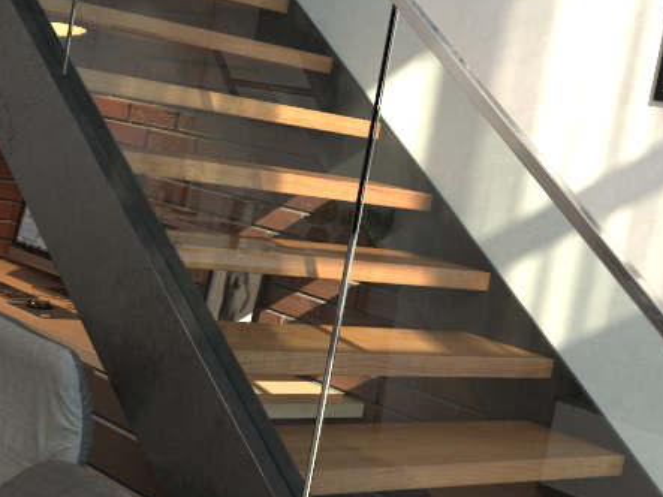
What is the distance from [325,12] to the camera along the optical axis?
8.14 ft

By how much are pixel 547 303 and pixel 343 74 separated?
0.62 meters

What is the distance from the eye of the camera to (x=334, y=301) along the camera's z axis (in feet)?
7.91

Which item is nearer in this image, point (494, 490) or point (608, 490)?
point (608, 490)

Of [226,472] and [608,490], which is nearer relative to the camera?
[608,490]

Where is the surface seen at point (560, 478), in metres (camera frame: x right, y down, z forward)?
(0.34, 0.35, 2.04)

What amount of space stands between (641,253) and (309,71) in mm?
1189

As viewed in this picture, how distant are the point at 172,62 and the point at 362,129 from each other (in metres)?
0.60

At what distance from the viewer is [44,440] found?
279cm

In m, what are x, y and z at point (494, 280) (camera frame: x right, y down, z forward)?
(0.26, 0.05, 2.16)

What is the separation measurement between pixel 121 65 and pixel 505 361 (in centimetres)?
125

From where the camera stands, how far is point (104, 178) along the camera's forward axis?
2.89 metres

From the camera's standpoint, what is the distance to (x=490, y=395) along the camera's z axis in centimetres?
215

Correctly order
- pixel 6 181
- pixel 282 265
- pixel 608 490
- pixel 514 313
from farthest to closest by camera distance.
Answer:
1. pixel 6 181
2. pixel 282 265
3. pixel 514 313
4. pixel 608 490

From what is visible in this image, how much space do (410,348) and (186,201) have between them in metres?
0.69

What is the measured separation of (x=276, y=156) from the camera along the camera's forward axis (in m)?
2.55

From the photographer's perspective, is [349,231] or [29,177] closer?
[349,231]

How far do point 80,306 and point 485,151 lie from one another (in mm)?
1128

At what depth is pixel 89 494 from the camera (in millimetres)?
2510

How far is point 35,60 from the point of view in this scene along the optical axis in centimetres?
313

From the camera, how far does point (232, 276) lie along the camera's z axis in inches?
103

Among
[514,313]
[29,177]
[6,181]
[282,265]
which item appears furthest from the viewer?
[6,181]

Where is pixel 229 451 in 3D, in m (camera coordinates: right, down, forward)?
(-0.19, 0.39, 2.52)
